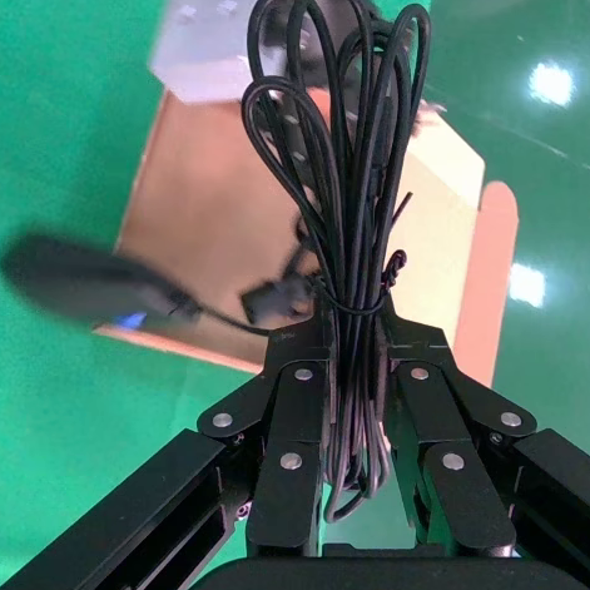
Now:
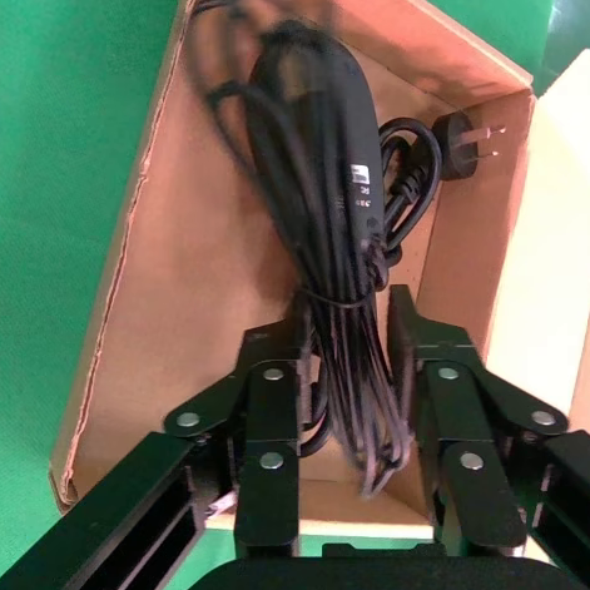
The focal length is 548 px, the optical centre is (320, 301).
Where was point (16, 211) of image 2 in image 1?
[65, 183]
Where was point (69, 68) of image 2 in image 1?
[95, 113]
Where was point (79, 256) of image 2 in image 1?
[97, 209]
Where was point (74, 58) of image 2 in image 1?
[98, 108]
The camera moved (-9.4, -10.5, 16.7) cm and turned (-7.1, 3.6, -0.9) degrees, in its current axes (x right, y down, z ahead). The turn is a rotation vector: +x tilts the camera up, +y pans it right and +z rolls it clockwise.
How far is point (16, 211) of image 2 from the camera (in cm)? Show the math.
In image 1: (65, 183)
Lens distortion: small
Corrected for the turn = (65, 183) rotated by (7.1, -3.6, 0.9) degrees = (14, 100)
Shift in y = 100 - 211 = -111 px
Pixels from centre = 100 - 301 = -201 px
Depth = (focal length · move down - pixels from centre · move ahead) / shift = (548 · (-10.5) - (-201) · 16.7) / (-111) = (-5754 - (-3356.7)) / (-111) = -2397.3 / (-111) = 21.6 cm
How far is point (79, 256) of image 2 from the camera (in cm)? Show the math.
In image 1: (97, 209)
Lens distortion: small
Corrected for the turn = (97, 209) rotated by (7.1, -3.6, 0.9) degrees = (50, 130)
Shift in y = 130 - 256 = -126 px
Pixels from centre = 130 - 301 = -171 px
Depth = (focal length · move down - pixels from centre · move ahead) / shift = (548 · (-10.5) - (-171) · 16.7) / (-126) = (-5754 - (-2855.7)) / (-126) = -2898.3 / (-126) = 23.0 cm
